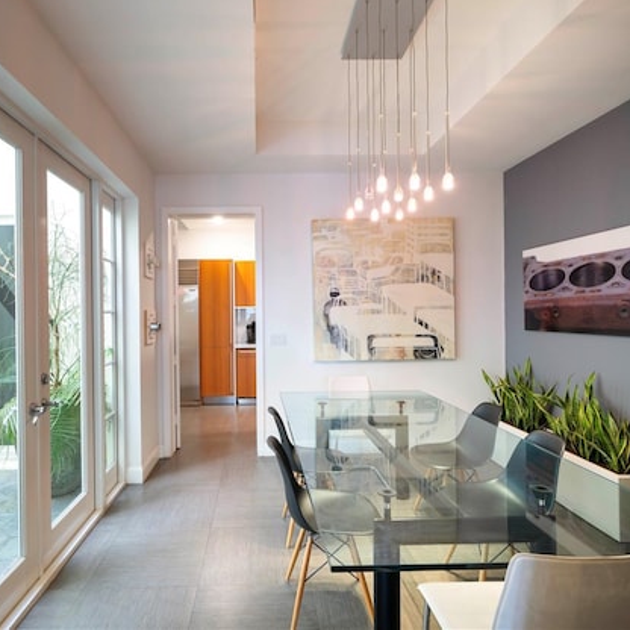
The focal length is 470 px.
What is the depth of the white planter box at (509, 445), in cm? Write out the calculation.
Edge pixels: (515, 427), (497, 464)
Actual size ≈ 20.5 cm
Size in the image = √((515 − 497)² + (464 − 427)²) = 41 px
Depth = focal length × actual size ÷ size in the image = 470 × 20.5 ÷ 41 = 235.0 cm
